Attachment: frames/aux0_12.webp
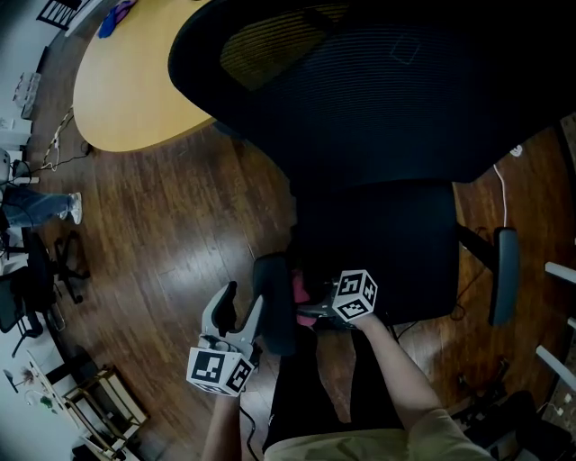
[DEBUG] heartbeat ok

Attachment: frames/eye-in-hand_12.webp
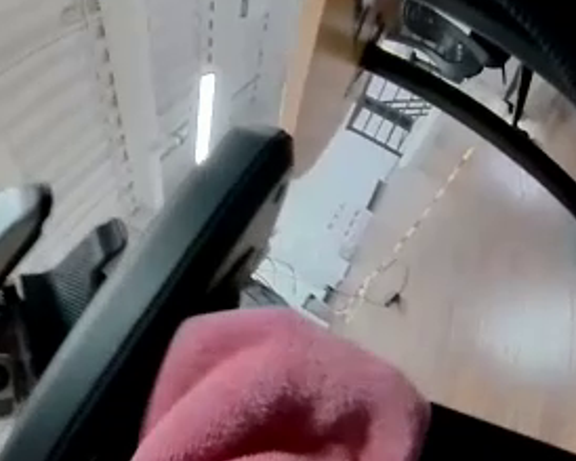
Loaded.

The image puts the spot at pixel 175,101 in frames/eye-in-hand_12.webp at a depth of 13.6 ft.
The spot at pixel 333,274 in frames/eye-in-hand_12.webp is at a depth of 13.9 ft.
